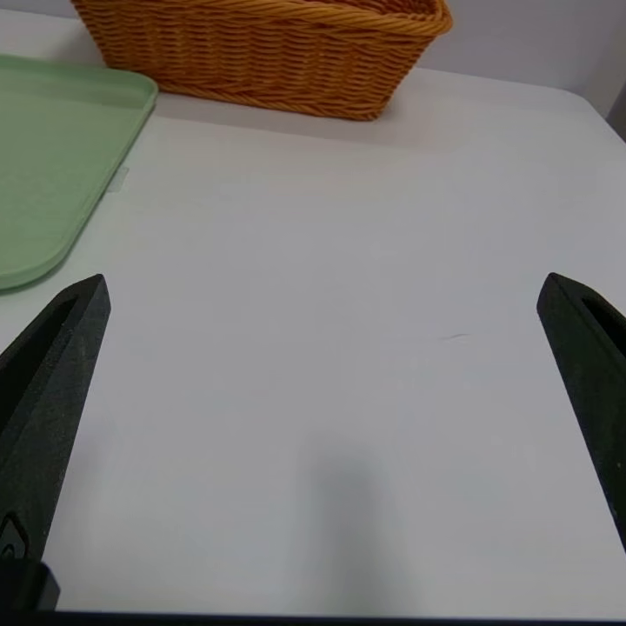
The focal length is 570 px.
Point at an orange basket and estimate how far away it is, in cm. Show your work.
Position in the image: (313, 57)
Opposite edges: (104, 59), (416, 59)
Size in pixels = 416 - 104 = 312 px
Physical size ≈ 24.1 cm
Depth = focal length · physical size / size in pixels = 570 · 24.1 / 312 = 44.0 cm
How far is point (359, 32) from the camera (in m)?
0.39
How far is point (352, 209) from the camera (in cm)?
35.6
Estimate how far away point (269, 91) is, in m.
0.45
